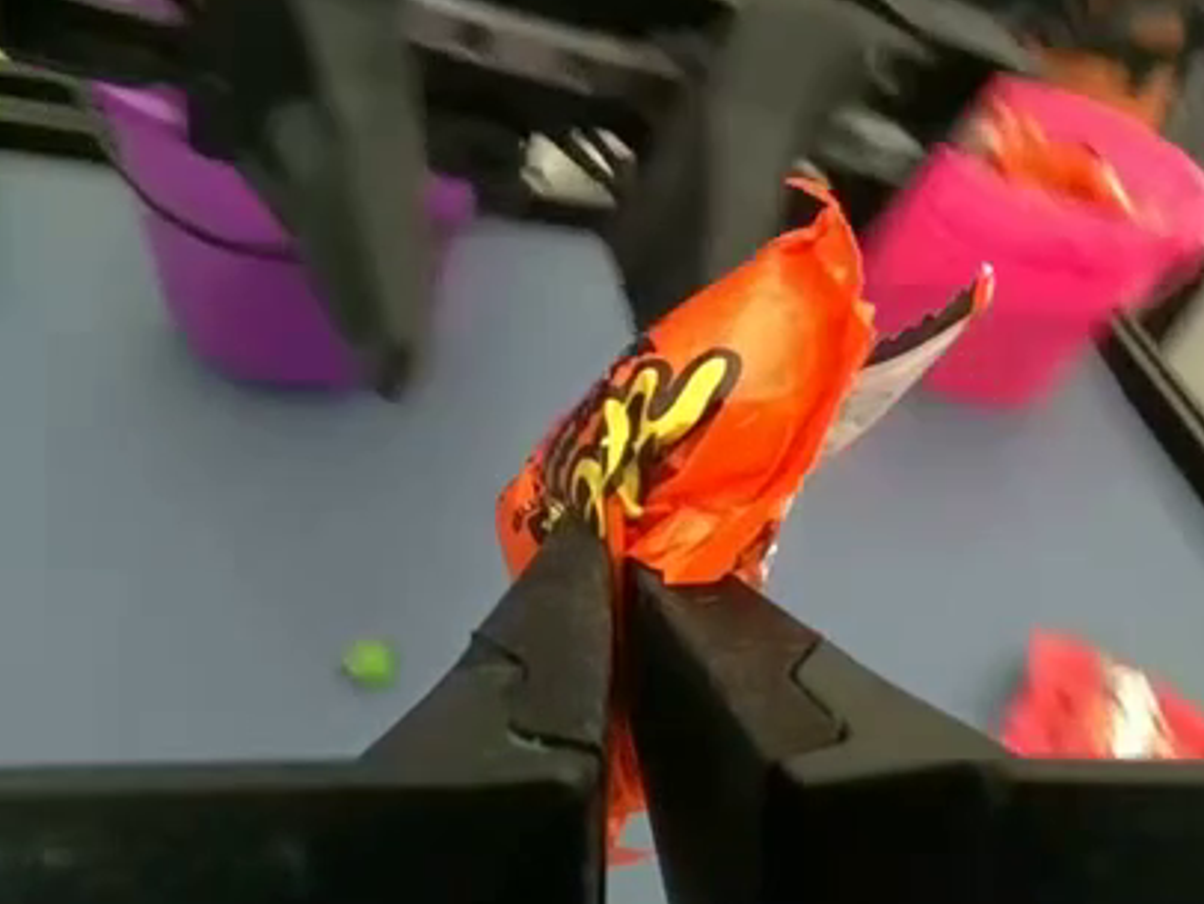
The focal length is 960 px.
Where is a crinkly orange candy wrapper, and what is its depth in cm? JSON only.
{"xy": [680, 452], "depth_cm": 9.5}
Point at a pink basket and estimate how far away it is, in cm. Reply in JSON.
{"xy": [1083, 262], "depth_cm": 40.8}
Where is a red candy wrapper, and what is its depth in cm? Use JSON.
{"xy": [1095, 712], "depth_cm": 32.9}
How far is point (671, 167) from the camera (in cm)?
16.9
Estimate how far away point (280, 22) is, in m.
0.137
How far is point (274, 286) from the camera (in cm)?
34.7
